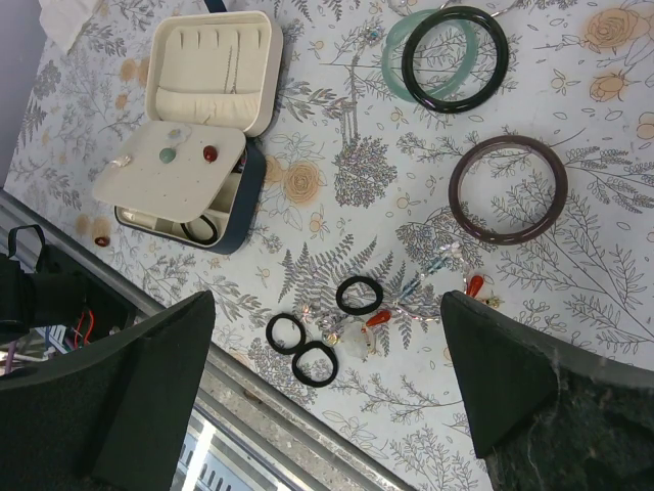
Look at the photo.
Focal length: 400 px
Which sits closer to the camera, the surface at (195, 328) or the surface at (276, 443), in this frame?
=> the surface at (195, 328)
Camera-to-surface at (312, 329) range? A rough figure will do. Say it as you would aloud.
=> thirty-five centimetres
Depth estimate for the surface at (175, 360), please. A rough figure will do. Say it as you would aloud.
=> eleven centimetres
Estimate the camera's range to the surface at (135, 222). A rough figure will do. Say it as you would aloud.
=> forty-one centimetres
Find the depth of the surface at (322, 261). A rough figure will do. Say it as you would aloud.
=> thirty-five centimetres
